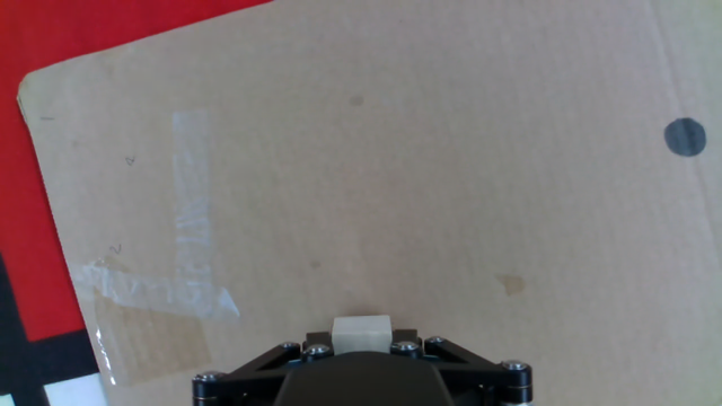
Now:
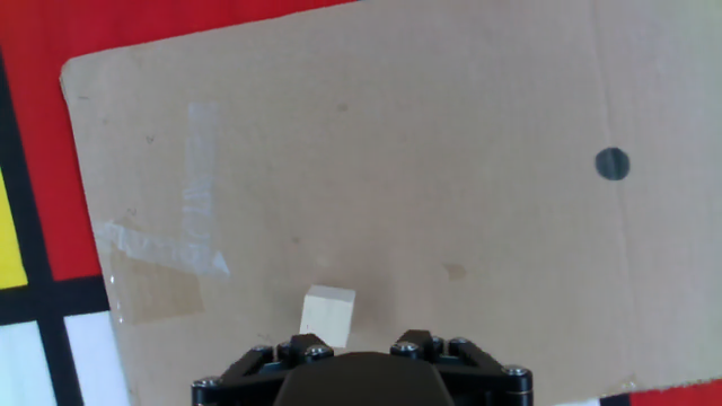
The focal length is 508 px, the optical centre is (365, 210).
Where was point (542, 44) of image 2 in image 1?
out of view
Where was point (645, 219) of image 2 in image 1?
out of view
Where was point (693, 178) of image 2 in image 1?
out of view
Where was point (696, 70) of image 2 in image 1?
out of view
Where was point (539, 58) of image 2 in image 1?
out of view
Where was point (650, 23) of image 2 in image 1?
out of view
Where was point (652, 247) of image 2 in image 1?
out of view
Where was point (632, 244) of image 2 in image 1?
out of view
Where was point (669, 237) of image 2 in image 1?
out of view
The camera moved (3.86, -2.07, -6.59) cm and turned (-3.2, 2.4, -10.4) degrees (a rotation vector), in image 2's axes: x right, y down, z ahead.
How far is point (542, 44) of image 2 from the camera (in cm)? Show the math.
In image 1: out of view, so can't triangulate
Depth ≈ 30.0 cm
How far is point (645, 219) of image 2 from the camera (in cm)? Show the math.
In image 1: out of view, so can't triangulate
Depth ≈ 30.7 cm
